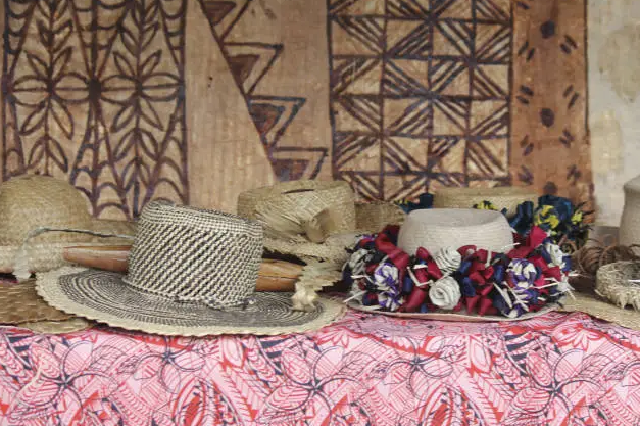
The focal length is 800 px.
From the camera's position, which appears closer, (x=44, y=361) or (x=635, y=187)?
(x=44, y=361)

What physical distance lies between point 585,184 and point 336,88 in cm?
128

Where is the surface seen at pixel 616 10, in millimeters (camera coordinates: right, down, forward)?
(1408, -962, 3754)

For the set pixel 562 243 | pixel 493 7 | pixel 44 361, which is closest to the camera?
pixel 44 361

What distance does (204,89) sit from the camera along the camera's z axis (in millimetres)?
3843

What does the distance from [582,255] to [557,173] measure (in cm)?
189

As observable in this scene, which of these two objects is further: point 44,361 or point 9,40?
point 9,40

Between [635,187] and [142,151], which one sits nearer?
[635,187]

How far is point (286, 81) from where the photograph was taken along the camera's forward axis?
3.83 m

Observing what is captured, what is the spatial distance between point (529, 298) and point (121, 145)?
2759 mm

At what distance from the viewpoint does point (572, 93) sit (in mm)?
3794

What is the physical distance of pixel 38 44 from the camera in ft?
12.6

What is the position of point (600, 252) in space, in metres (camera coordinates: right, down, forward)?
(0.71, 0.10, 2.00)

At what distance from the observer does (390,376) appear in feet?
4.68

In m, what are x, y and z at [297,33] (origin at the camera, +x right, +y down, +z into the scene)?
(-0.11, -0.86, 3.82)

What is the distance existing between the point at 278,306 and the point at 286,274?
0.17 meters

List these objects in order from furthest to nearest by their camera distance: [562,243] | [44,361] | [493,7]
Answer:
1. [493,7]
2. [562,243]
3. [44,361]

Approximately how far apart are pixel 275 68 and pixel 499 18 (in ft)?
3.62

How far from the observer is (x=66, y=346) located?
4.65 feet

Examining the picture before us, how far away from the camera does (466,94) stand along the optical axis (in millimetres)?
3835

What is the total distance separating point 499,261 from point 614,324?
24 centimetres

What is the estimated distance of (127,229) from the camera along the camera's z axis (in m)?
2.32

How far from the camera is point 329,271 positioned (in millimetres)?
1833
